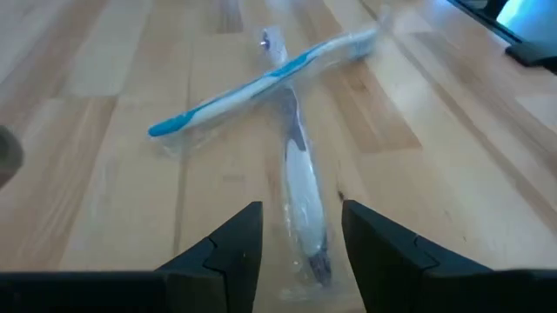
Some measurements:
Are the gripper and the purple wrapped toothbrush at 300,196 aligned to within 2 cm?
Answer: Yep.
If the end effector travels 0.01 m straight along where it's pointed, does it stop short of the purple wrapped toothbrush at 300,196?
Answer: Yep.
